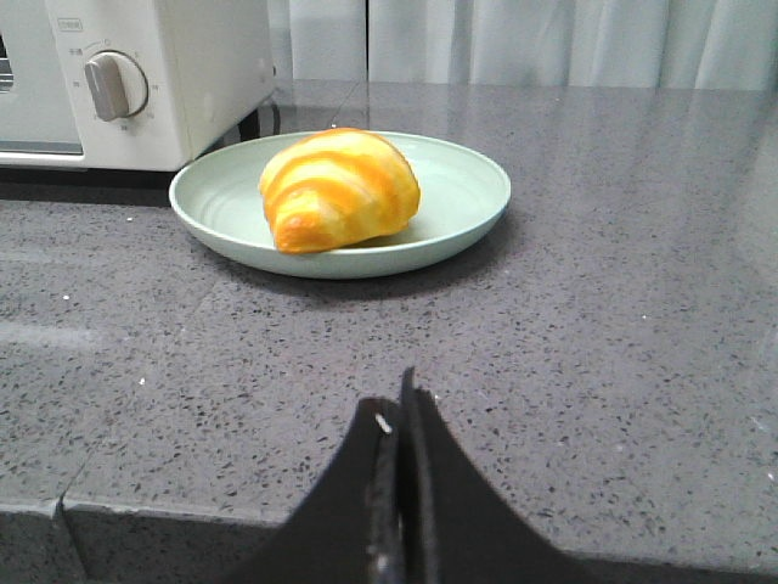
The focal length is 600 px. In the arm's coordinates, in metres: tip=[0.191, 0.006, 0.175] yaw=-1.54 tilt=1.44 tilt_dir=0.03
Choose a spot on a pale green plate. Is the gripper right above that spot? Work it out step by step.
Pale green plate: pixel (463, 183)
Going straight down, the gripper lands: below the image
Offset right in the image ≈ 0.046 m
Offset up in the image ≈ 0.286 m
Image right, in the arm's axes = (cos(yaw), sin(yaw)) = (cos(-1.54), sin(-1.54)) = (0.031, -1.000)
Image up, in the arm's axes = (-sin(yaw), cos(yaw)) = (1.000, 0.031)
Move = offset right × image right + offset up × image up = 0.046 × (0.031, -1.000) + 0.286 × (1.000, 0.031) = (0.287, -0.037) m
New position = tip + move = (0.191, 0.006) + (0.287, -0.037) = (0.478, -0.031) m
Distance to move = √(0.287² + (-0.037)²) = 0.289 m
Lined up (within 0.02 m)? 0.289 ≥ 0.02, so no
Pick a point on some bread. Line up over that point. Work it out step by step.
Bread: pixel (338, 187)
Going straight down, the gripper lands: below the image
Offset right in the image ≈ -0.025 m
Offset up in the image ≈ 0.171 m
Image right, in the arm's axes = (cos(yaw), sin(yaw)) = (cos(-1.54), sin(-1.54)) = (0.031, -1.000)
Image up, in the arm's axes = (-sin(yaw), cos(yaw)) = (1.000, 0.031)
Move = offset right × image right + offset up × image up = -0.025 × (0.031, -1.000) + 0.171 × (1.000, 0.031) = (0.170, 0.030) m
New position = tip + move = (0.191, 0.006) + (0.170, 0.030) = (0.361, 0.036) m
Distance to move = √(0.170² + 0.030²) = 0.173 m
Already lined up (within 0.02 m)? 0.173 ≥ 0.02, so no
